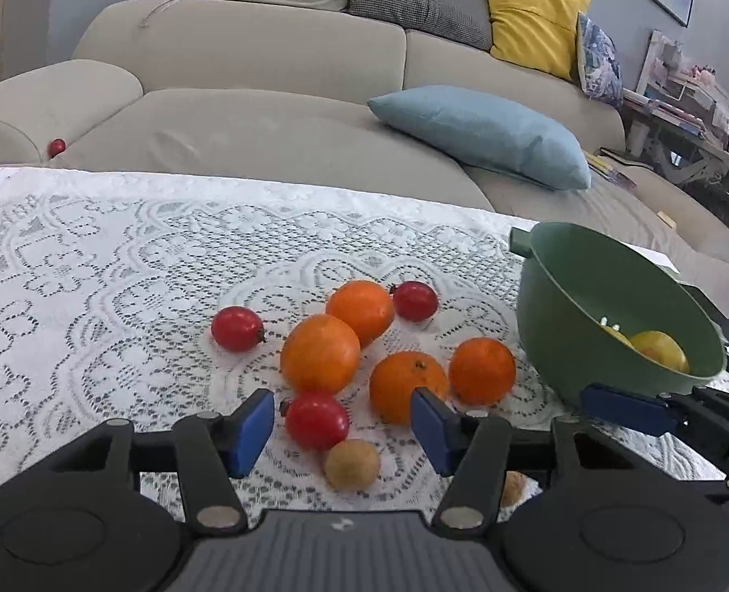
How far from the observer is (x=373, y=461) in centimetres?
18.8

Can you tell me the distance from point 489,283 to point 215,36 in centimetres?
104.6

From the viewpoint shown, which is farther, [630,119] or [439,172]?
[630,119]

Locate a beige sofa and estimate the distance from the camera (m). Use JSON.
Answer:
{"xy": [256, 111], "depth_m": 0.704}

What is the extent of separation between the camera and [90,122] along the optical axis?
0.620m

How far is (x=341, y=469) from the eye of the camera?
0.595 feet

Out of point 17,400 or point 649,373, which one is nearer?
point 17,400

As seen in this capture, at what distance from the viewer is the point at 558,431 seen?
0.089m

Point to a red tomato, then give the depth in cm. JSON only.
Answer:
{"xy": [56, 147], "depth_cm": 50.1}

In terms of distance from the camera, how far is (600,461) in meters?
0.078

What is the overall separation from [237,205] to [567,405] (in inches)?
14.29

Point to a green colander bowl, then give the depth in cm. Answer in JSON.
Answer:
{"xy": [551, 283], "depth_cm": 24.4}

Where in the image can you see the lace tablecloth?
[62, 272]

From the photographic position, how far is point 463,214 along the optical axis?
1.721ft

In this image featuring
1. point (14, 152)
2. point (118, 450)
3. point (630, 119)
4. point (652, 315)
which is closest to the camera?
point (118, 450)

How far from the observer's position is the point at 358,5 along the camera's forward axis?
1050 mm

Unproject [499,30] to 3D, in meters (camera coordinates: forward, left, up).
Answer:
(1.139, -0.471, 0.897)

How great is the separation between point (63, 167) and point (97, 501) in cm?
59.4

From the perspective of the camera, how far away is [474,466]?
7.8cm

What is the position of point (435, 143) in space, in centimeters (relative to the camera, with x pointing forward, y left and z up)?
(75.8, -14.0, 29.5)

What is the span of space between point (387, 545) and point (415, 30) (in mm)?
1381
